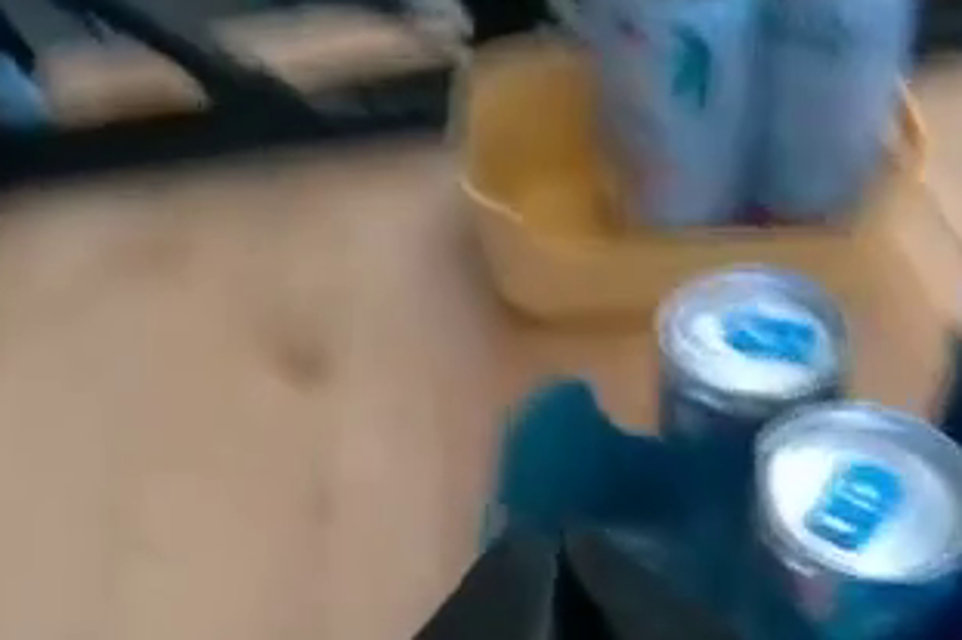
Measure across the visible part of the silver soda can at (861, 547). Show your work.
Physical span ≈ 4.8 cm
Edges: (756, 501), (960, 591)
Apparent span = √((960 - 756)² + (591 - 501)²) = 223 px
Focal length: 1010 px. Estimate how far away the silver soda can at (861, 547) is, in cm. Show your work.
Depth = focal length · physical span / apparent span = 1010 · 4.8 / 223 = 21.7 cm
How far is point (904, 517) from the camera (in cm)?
23.0
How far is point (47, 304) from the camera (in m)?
0.575
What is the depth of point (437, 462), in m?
0.449
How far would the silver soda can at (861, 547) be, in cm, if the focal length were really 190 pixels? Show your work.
Depth = focal length · physical span / apparent span = 190 · 4.8 / 223 = 4.1 cm
